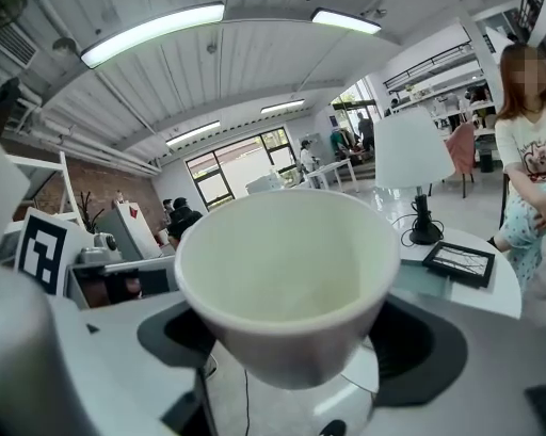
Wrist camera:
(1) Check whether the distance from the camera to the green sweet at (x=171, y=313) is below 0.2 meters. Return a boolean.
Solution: I don't see a green sweet.
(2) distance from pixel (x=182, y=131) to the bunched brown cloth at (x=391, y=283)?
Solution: There isn't a bunched brown cloth in this view.
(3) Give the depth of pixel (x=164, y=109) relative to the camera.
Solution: I'd say 2.2 meters.
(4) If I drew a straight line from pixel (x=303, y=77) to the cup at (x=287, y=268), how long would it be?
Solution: 4.2 meters
